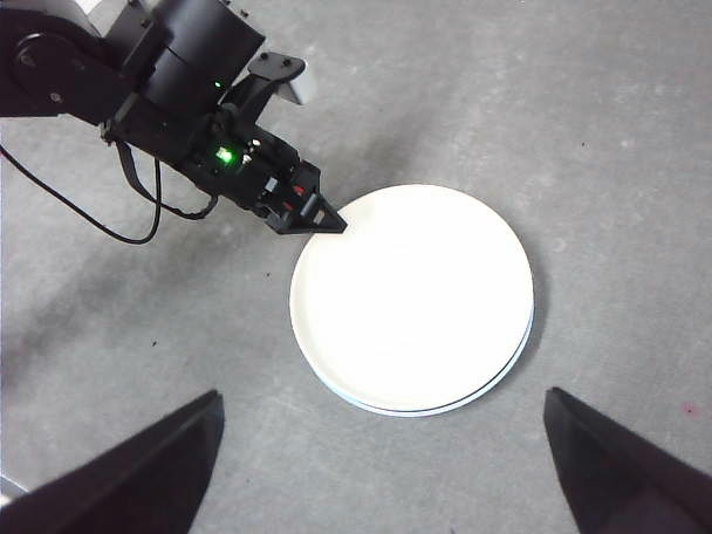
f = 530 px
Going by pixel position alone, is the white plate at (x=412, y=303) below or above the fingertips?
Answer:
Above.
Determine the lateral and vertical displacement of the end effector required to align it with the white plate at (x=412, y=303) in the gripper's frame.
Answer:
0.025 m right / 0.113 m down.
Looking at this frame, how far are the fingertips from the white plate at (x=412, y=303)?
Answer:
~0.334 m.
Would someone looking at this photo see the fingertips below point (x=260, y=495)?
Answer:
No.
